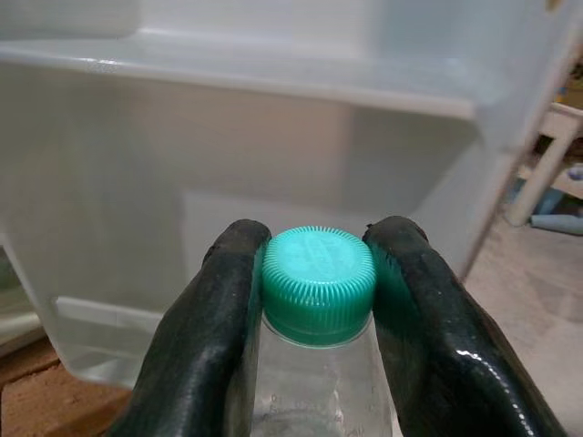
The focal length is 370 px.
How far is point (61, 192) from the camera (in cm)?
30.9
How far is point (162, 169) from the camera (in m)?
0.33
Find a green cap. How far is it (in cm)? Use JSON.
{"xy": [319, 269], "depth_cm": 8.4}
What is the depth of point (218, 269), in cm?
7.0
